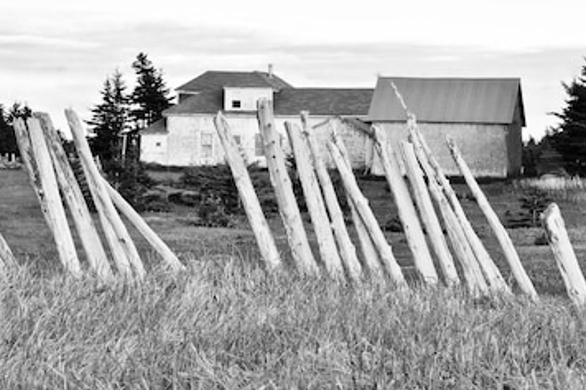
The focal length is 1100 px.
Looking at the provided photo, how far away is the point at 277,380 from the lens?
12.6 ft

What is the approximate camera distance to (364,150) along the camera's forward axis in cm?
4628

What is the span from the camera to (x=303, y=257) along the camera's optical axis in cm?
815

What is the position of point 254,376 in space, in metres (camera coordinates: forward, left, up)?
(3.96, 0.14, -0.65)

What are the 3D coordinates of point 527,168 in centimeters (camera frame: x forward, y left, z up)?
(4802, -1034, 116)

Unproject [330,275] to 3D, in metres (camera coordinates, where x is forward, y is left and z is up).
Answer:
(7.81, -0.26, -0.57)

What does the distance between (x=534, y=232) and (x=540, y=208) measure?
2466 mm

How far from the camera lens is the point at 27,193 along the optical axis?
1094 inches

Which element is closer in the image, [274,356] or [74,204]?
[274,356]

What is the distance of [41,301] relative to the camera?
565 centimetres

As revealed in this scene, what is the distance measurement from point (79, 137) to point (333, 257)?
220 centimetres

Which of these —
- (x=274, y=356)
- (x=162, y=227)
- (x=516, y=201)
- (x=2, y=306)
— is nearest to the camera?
(x=274, y=356)

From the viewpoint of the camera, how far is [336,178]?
103 feet

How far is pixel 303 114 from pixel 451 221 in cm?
160

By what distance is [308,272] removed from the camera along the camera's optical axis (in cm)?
796

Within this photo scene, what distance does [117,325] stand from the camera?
16.5ft

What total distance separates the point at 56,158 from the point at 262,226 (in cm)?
167

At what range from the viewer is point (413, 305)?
5.76 metres

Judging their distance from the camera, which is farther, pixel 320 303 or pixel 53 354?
pixel 320 303

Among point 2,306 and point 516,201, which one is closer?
point 2,306

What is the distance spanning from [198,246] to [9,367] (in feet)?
37.0

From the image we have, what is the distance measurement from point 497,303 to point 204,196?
1722cm

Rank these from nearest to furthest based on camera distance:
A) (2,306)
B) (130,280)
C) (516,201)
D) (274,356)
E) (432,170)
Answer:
(274,356), (2,306), (130,280), (432,170), (516,201)
